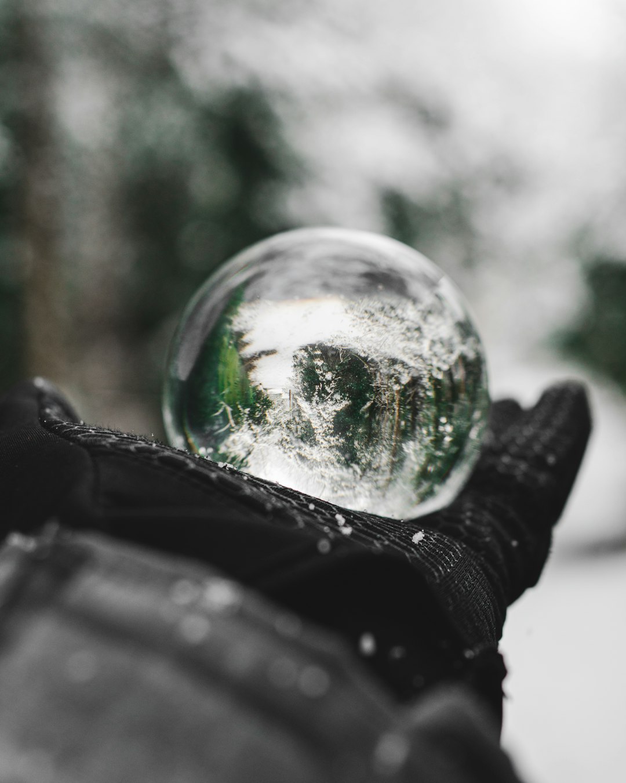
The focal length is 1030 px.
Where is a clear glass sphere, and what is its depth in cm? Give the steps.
Location: (332, 372)
Edge pixels: (180, 325), (485, 419)
Size in pixels = √((485 − 180)² + (419 − 325)²) = 319 px
Actual size ≈ 7.9 cm
Depth = focal length × actual size / size in pixels = 1030 × 7.9 / 319 = 25.5 cm
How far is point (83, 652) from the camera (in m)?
0.167
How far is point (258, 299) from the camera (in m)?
0.262
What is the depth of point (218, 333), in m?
0.263
